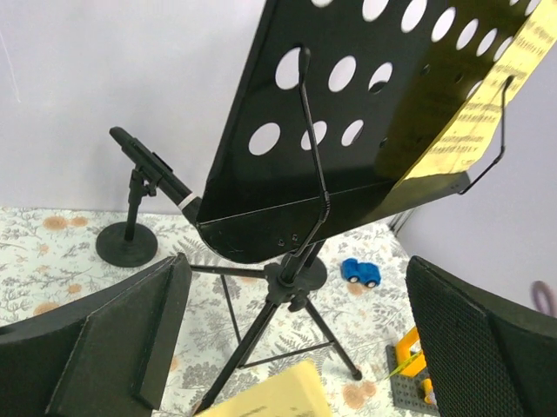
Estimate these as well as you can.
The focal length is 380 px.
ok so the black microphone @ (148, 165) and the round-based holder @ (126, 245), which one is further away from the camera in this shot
the round-based holder
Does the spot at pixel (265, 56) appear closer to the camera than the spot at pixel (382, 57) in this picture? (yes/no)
yes
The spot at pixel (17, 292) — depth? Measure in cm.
~62.0 centimeters
